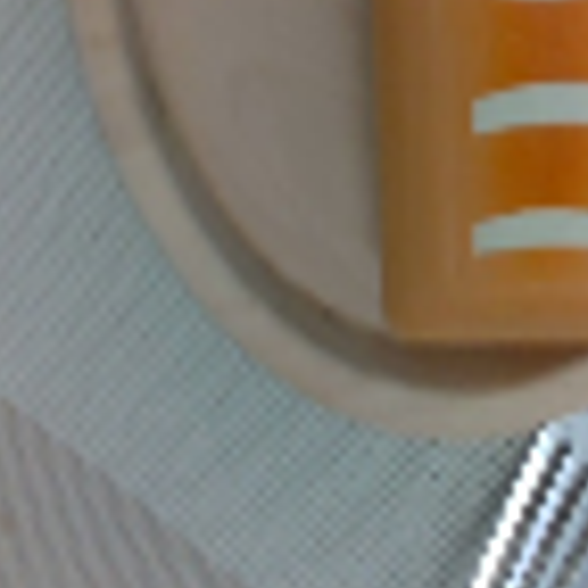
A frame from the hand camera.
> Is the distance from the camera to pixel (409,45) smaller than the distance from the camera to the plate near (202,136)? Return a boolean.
true
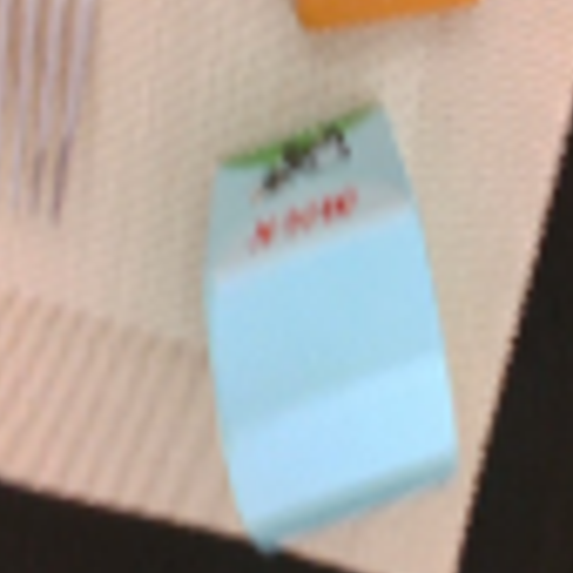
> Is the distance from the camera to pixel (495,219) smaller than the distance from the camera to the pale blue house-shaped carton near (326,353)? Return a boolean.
false
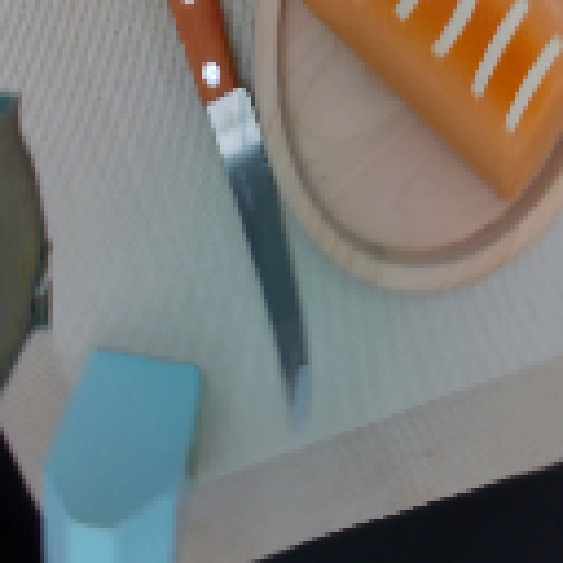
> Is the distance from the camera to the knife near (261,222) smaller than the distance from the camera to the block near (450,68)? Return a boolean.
false
